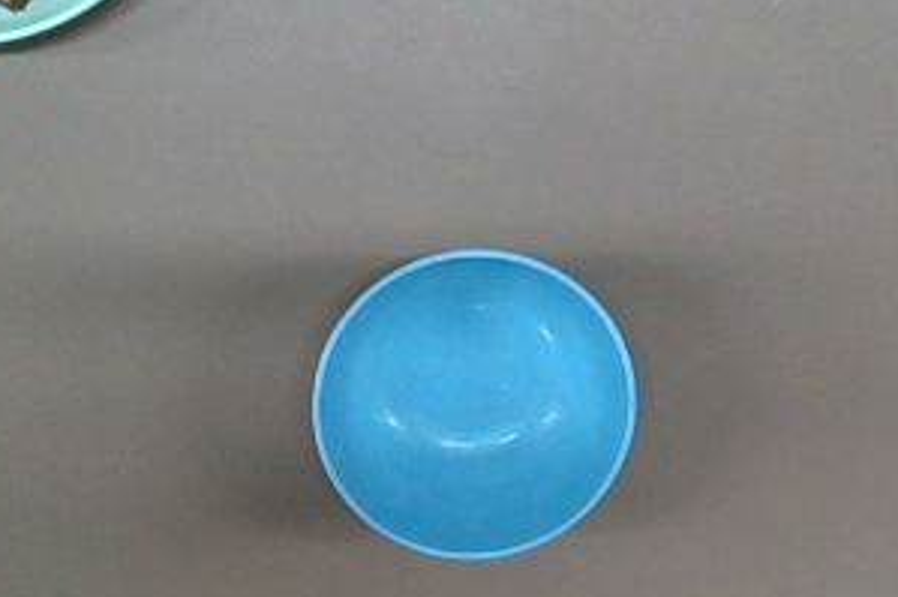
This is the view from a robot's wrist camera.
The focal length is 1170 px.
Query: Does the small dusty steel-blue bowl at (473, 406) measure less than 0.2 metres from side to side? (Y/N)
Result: Y
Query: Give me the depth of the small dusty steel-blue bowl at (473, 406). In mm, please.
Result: 525
